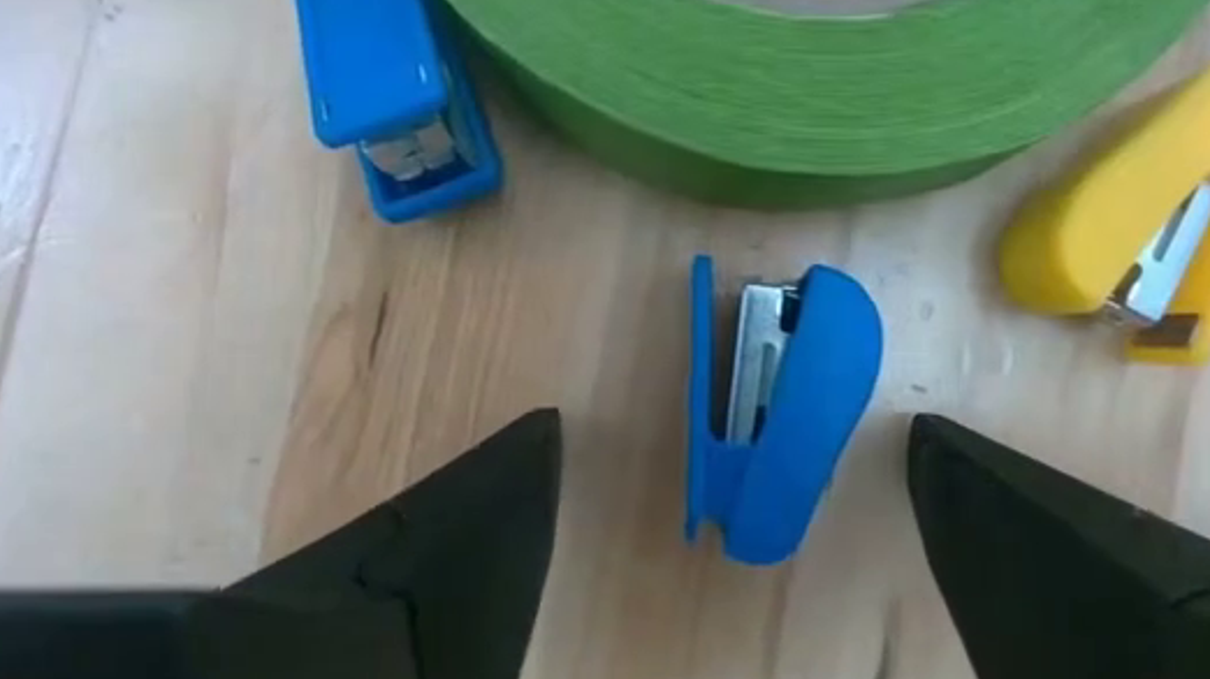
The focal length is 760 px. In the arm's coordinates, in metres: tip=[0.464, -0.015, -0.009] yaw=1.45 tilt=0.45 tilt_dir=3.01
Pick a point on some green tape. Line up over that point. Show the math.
Green tape: at (761, 105)
Going straight down, the gripper lands at: (743, 444)
Offset right in the picture ≈ 0.000 m
Offset up in the picture ≈ 0.041 m
Picture right, in the arm's axes = (cos(yaw), sin(yaw)) = (cos(1.45), sin(1.45)) = (0.121, 0.993)
Picture up, in the arm's axes = (-sin(yaw), cos(yaw)) = (-0.993, 0.121)
Move = offset right · picture right + offset up · picture up = 0.000 · (0.121, 0.993) + 0.041 · (-0.993, 0.121) = (-0.041, 0.005) m
New position = tip + move = (0.464, -0.015) + (-0.041, 0.005) = (0.423, -0.010) m
Distance to move = √((-0.041)² + 0.005²) = 0.041 m
Lined up already (within 0.02 m)? 0.041 ≥ 0.02, so no
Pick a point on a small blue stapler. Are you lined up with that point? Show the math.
Small blue stapler: at (807, 355)
Going straight down, the gripper lands at: (743, 444)
Offset right in the picture ≈ 0.007 m
Offset up in the picture ≈ 0.012 m
Picture right, in the arm's axes = (cos(yaw), sin(yaw)) = (cos(1.45), sin(1.45)) = (0.121, 0.993)
Picture up, in the arm's axes = (-sin(yaw), cos(yaw)) = (-0.993, 0.121)
Move = offset right · picture right + offset up · picture up = 0.007 · (0.121, 0.993) + 0.012 · (-0.993, 0.121) = (-0.011, 0.008) m
New position = tip + move = (0.464, -0.015) + (-0.011, 0.008) = (0.453, -0.007) m
Distance to move = √((-0.011)² + 0.008²) = 0.014 m
Lined up (within 0.02 m)? 0.014 < 0.02, so yes
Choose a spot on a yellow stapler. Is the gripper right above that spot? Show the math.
Yellow stapler: at (1125, 244)
Going straight down, the gripper lands at: (743, 444)
Offset right in the picture ≈ 0.047 m
Offset up in the picture ≈ 0.026 m
Picture right, in the arm's axes = (cos(yaw), sin(yaw)) = (cos(1.45), sin(1.45)) = (0.121, 0.993)
Picture up, in the arm's axes = (-sin(yaw), cos(yaw)) = (-0.993, 0.121)
Move = offset right · picture right + offset up · picture up = 0.047 · (0.121, 0.993) + 0.026 · (-0.993, 0.121) = (-0.020, 0.050) m
New position = tip + move = (0.464, -0.015) + (-0.020, 0.050) = (0.444, 0.035) m
Distance to move = √((-0.020)² + 0.050²) = 0.054 m
Lined up (within 0.02 m)? 0.054 ≥ 0.02, so no
